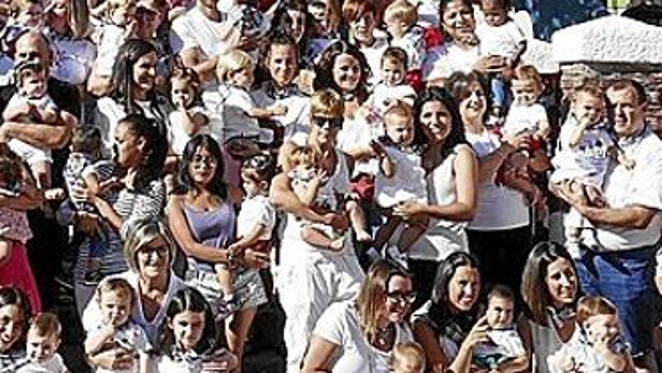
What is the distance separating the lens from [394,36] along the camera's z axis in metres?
10.1

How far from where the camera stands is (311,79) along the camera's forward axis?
9476 millimetres

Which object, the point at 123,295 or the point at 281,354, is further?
the point at 281,354

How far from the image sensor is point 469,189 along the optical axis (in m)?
8.59

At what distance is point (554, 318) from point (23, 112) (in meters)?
2.80

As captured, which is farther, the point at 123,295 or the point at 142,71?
the point at 142,71

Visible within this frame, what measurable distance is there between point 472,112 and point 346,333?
1.57m

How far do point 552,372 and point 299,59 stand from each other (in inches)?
97.7

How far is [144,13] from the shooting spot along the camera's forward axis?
9822 mm

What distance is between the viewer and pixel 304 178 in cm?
820

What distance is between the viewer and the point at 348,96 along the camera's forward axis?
29.9 ft

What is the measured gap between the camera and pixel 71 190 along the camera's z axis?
8588 millimetres

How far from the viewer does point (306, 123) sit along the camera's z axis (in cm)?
909

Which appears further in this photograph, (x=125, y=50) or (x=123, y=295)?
(x=125, y=50)

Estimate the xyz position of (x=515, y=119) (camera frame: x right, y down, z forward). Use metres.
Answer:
(0.92, -0.33, 8.96)

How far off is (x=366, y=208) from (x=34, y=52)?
6.09 feet

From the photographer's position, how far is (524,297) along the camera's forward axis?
820cm

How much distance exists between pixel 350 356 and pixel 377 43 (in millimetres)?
2796

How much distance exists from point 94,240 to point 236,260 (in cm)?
76

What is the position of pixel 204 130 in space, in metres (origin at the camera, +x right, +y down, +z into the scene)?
(-0.65, -0.29, 9.13)

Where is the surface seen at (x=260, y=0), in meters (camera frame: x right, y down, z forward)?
(-0.43, -1.13, 10.88)
